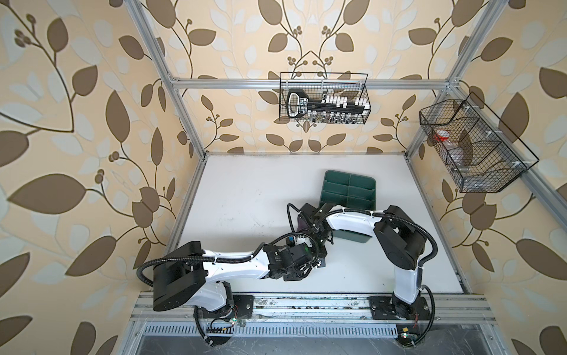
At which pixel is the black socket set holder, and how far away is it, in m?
(331, 109), 0.846 m
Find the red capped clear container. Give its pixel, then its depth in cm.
(441, 135), 82.1 cm
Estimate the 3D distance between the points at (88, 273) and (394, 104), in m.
1.269
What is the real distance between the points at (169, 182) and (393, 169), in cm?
111.0
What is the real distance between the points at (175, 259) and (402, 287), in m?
0.584
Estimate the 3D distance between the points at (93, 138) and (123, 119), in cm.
15.9
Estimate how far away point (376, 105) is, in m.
1.020
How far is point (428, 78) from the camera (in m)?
0.929
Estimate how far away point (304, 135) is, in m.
1.169
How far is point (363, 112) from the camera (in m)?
0.859
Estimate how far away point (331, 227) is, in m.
0.669
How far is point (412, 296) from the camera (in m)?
0.606
